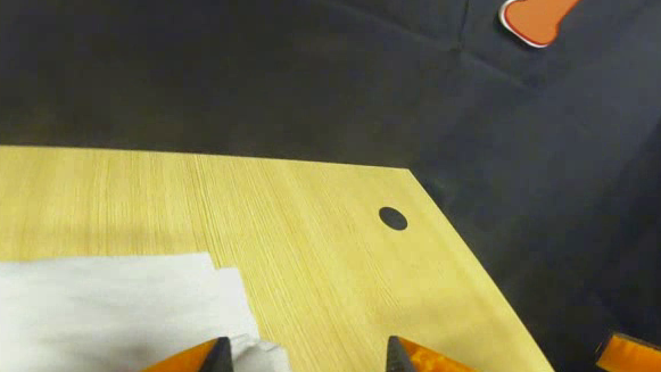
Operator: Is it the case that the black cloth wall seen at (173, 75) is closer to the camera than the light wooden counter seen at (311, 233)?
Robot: Yes
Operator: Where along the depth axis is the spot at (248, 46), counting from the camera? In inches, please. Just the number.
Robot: 14.7
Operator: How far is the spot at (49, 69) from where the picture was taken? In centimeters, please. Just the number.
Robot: 30.7
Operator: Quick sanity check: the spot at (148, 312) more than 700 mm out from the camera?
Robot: No
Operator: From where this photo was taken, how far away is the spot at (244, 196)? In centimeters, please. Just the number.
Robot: 52.8
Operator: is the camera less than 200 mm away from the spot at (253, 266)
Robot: No
